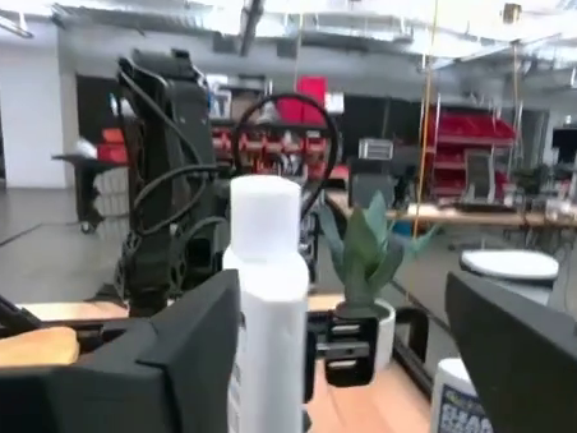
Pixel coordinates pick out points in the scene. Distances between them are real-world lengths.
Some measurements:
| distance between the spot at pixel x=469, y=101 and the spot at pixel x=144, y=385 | 18.9 ft |
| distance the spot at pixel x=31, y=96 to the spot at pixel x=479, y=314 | 19.9 ft |
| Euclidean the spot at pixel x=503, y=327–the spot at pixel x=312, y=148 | 7.4 ft |
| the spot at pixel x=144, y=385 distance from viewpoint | 0.2 ft |
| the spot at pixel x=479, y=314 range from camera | 0.3 ft |
